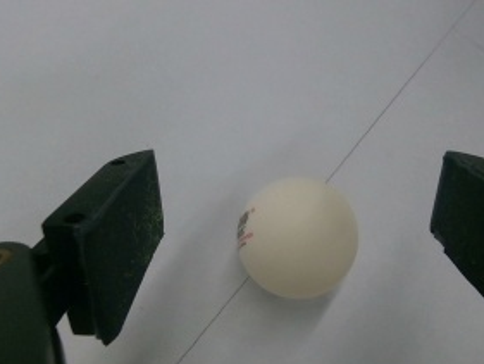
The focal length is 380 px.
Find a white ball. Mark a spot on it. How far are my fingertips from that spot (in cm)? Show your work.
Where the fingertips would meet: at (290, 190), depth ~ 10.8 cm
White ball: at (297, 226), depth ~ 10.8 cm
Forward = object depth - fingertip depth = 10.8 - 10.8 = 0.0 cm
Right of the fingertips ~ 0.2 cm
Down from the fingertips ~ 1.0 cm
Distance = sqrt(forward**2 + right**2 + down**2) = sqrt(0.0**2 + 0.2**2 + 1.0**2) = 1.0 cm
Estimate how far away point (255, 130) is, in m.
0.160
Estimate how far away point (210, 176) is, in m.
0.148
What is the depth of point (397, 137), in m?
0.174
